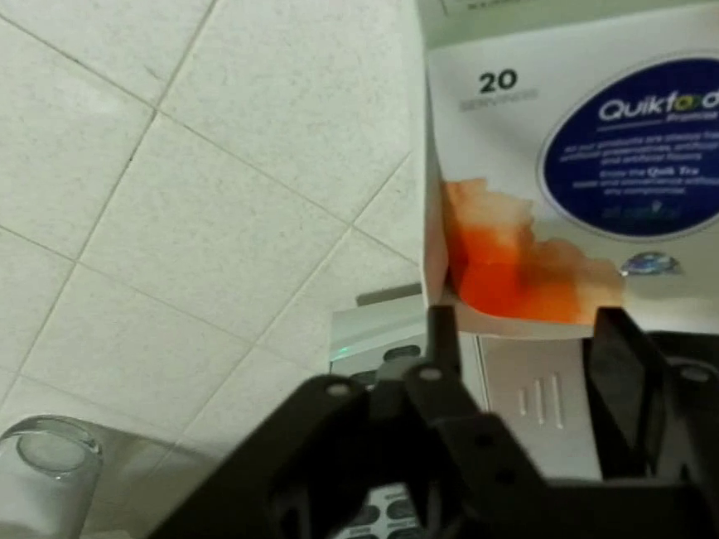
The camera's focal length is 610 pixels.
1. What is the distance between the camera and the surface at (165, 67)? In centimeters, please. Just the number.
28.6
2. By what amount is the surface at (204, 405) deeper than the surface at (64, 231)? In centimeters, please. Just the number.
8.4
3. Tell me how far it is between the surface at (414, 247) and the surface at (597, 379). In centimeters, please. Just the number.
19.2
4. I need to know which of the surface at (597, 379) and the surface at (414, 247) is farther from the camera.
surface at (414, 247)
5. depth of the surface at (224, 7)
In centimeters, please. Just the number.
27.0
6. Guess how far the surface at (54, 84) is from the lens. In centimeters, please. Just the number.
29.4
